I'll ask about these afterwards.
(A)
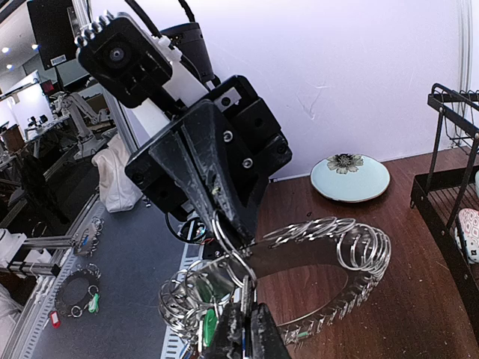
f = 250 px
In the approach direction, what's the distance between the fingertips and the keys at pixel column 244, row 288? Close to 0.5 cm.
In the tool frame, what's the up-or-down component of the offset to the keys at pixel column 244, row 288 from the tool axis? Move 1.0 cm up.
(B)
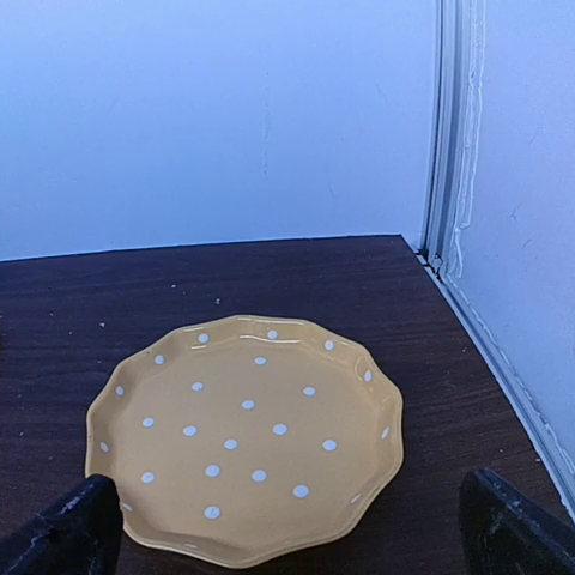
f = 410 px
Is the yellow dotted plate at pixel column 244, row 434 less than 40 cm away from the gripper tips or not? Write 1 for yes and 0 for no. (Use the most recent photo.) 1
